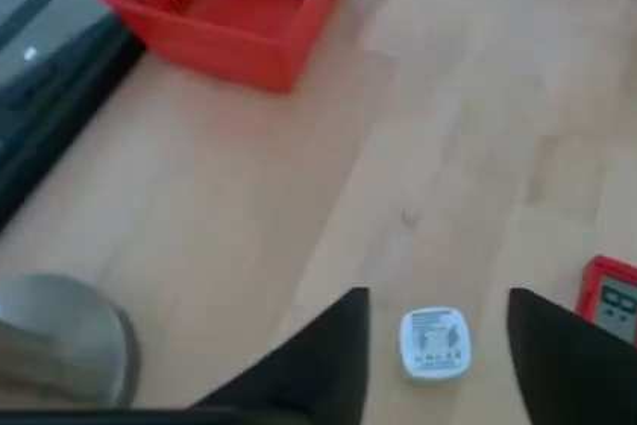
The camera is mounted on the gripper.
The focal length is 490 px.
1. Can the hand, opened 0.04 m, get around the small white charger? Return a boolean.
true
